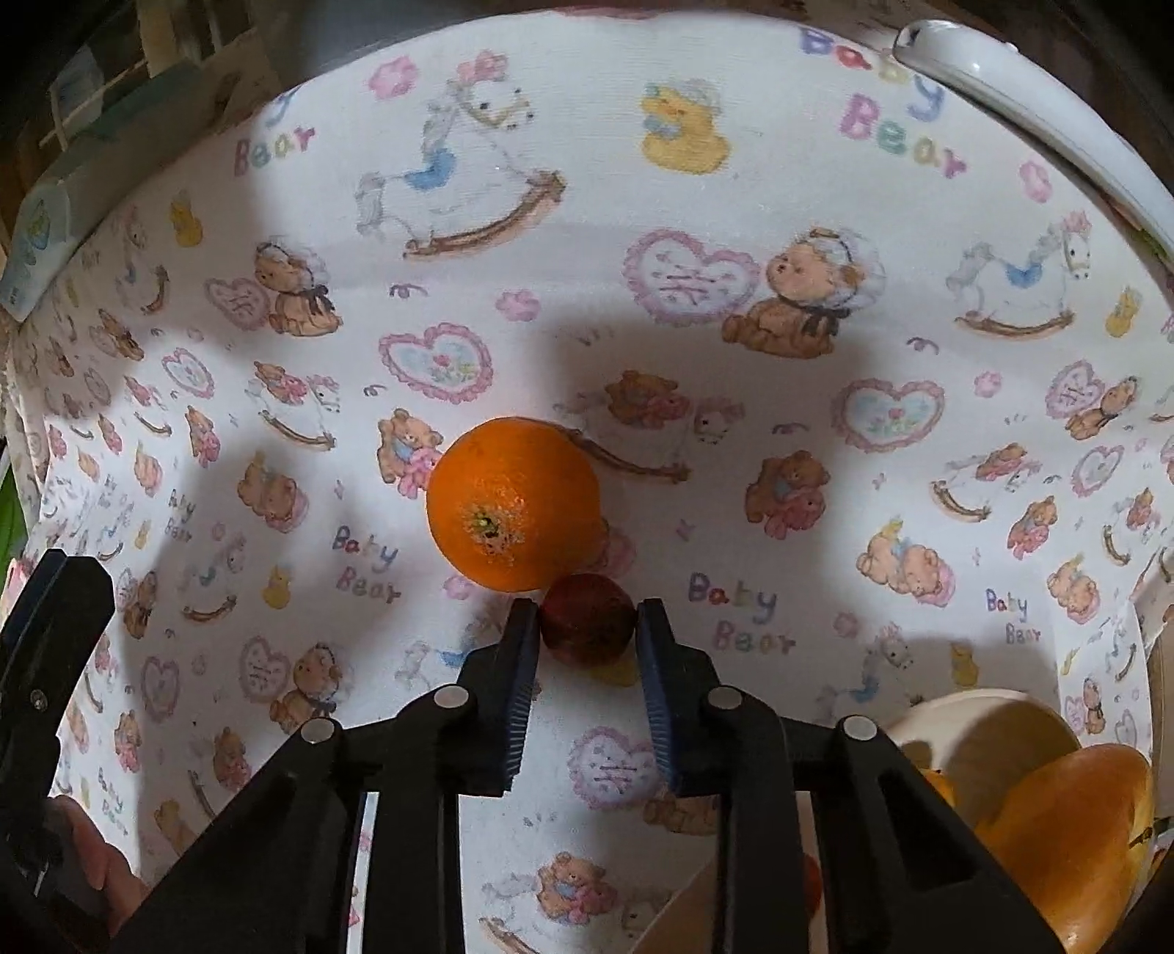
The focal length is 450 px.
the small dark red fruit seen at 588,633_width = 2.6 centimetres
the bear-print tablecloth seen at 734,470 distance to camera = 13.9 centimetres
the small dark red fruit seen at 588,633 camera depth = 11.3 centimetres
